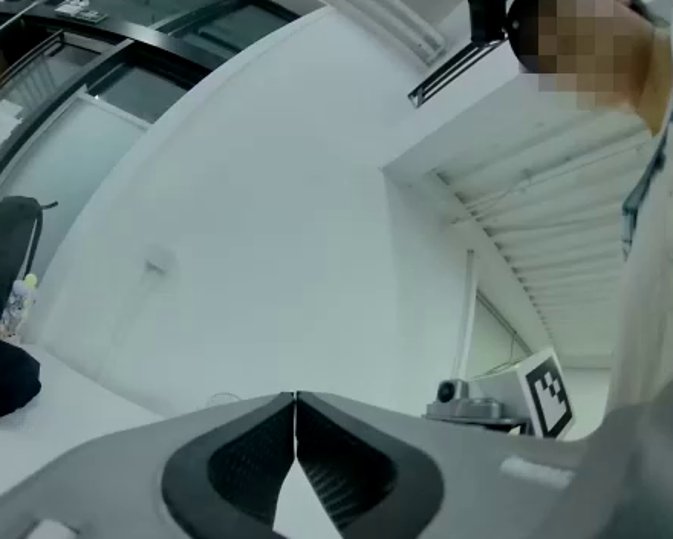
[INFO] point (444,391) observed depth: 18 cm
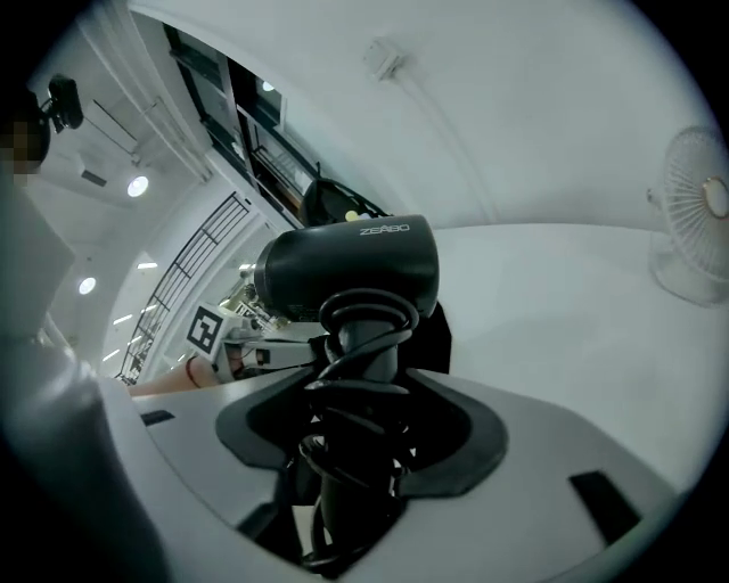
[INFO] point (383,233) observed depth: 10 cm
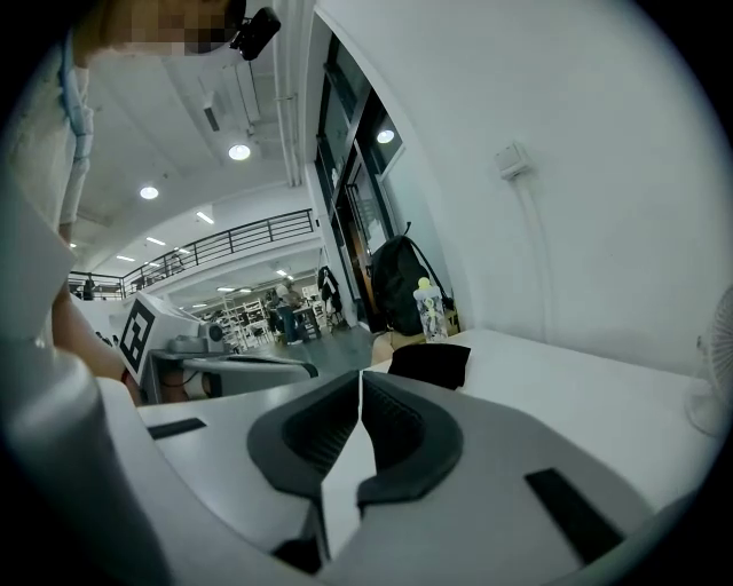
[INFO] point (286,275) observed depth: 442 cm
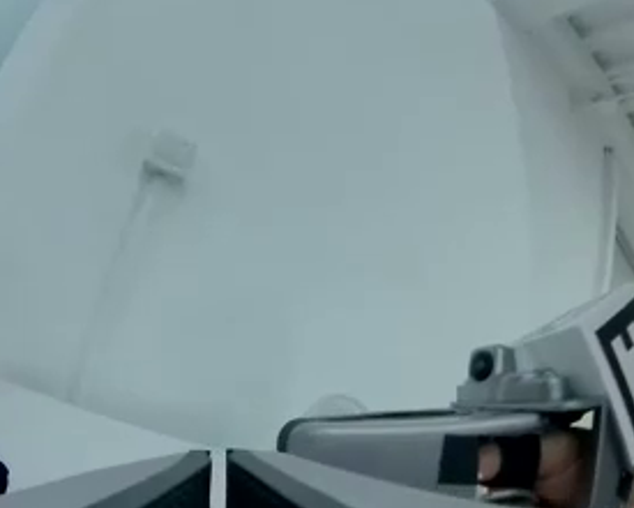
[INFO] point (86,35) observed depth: 53 cm
